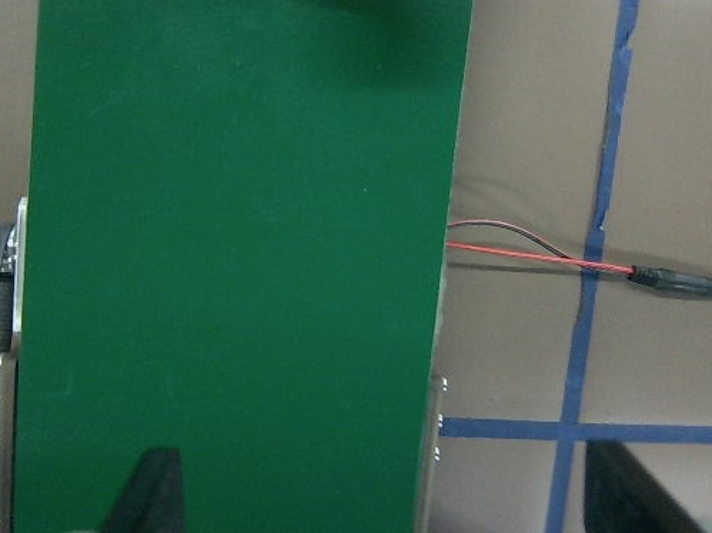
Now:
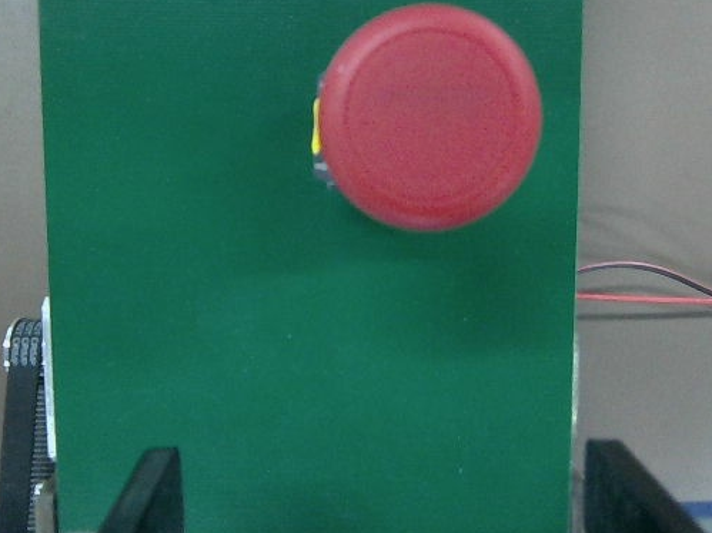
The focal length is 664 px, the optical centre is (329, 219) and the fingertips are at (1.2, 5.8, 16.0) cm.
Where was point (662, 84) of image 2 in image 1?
[537, 82]
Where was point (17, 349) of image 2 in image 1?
out of view
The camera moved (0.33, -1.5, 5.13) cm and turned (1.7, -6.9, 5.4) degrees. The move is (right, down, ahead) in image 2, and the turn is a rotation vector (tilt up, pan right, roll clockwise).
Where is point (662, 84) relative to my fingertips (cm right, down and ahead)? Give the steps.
Match in image 1: (537, 82)
Lens distortion: small
Without the rotation = (537, 82) rotated by (-1.7, 6.9, -5.4) degrees = (613, 73)
Shift in x = 613 - 662 = -49 px
Pixels from centre = 613 - 329 = 284 px
Depth = (focal length × move right - pixels from centre × move ahead) / shift = (664 × 0.33 - 284 × 5.13) / (-49) = (219.12 - 1456.92) / (-49) = -1237.8 / (-49) = 25.3 cm
Right of the camera = (x - centre x) × depth / focal length = (662 - 329) × 25.3 / 664 = 12.7 cm
Down from the camera = (y - centre y) × depth / focal length = (84 - 219) × 25.3 / 664 = -5.1 cm
From the fingertips = (right, down, depth) - fingertips = (12.7, -5.1, 25.3) - (1.2, 5.8, 16.0) = (11.5, -10.9, 9.3) cm
Between the fingers? no
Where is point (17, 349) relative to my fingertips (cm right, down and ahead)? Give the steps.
Match in image 1: out of view, so can't triangulate
Depth ≈ 21.9 cm
Right of the camera = (x - centre x) × depth / focal length = (17 - 329) × 21.9 / 664 = -10.3 cm
Down from the camera = (y - centre y) × depth / focal length = (349 - 219) × 21.9 / 664 = 4.3 cm
From the fingertips = (right, down, depth) - fingertips = (-10.3, 4.3, 21.9) - (1.2, 5.8, 16.0) = (-11.5, -1.5, 5.9) cm
Between the fingers? no
